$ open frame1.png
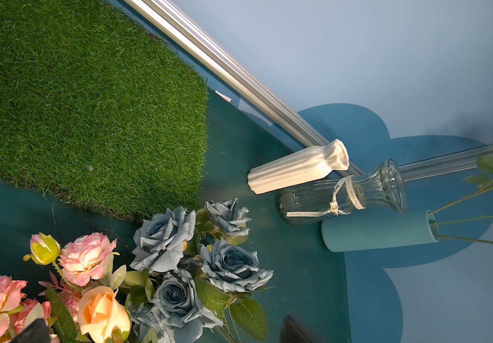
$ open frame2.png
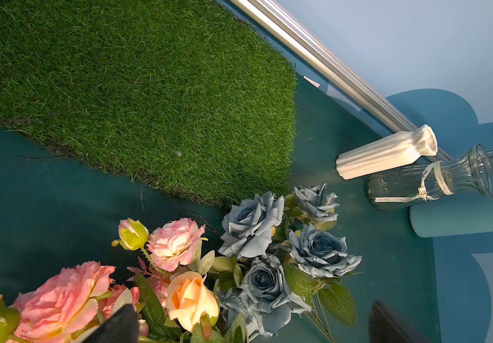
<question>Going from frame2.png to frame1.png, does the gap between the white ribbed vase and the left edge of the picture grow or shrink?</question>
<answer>Shrink.</answer>
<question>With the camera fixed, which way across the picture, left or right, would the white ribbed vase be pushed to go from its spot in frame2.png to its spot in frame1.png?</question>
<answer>Left.</answer>
